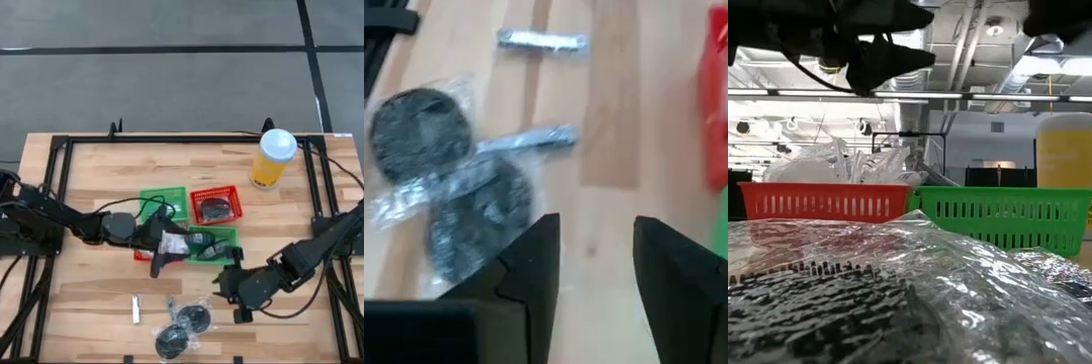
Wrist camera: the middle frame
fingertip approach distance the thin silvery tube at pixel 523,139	0.177 metres
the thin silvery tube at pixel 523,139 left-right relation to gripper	left
